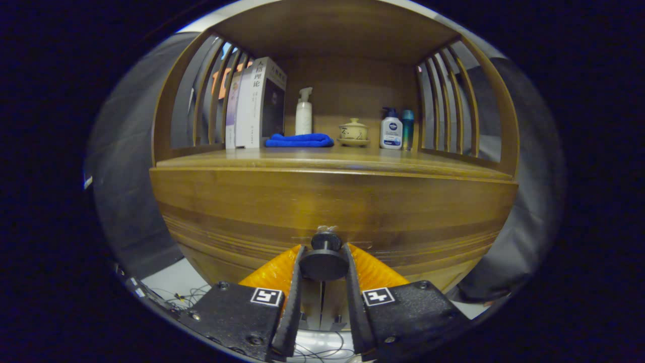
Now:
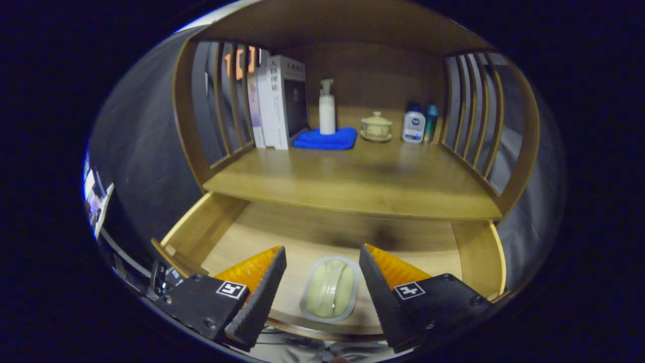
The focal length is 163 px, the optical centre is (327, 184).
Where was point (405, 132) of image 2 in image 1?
[383, 138]
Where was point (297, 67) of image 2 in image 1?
[280, 74]
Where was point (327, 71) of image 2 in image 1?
[306, 83]
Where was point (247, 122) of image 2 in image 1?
[221, 121]
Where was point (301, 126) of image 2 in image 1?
[275, 131]
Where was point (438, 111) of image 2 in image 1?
[413, 116]
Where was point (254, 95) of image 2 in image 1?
[234, 93]
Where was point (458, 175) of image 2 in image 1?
[450, 160]
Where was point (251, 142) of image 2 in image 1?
[221, 142]
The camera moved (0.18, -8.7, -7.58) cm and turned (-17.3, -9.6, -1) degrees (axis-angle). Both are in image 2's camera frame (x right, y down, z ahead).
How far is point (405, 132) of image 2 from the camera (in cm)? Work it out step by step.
Match in image 1: (383, 138)
Lens distortion: too large to triangulate
Depth ≈ 39.9 cm
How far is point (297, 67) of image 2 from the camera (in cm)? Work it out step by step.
Match in image 1: (280, 74)
Lens distortion: too large to triangulate
Depth ≈ 30.9 cm
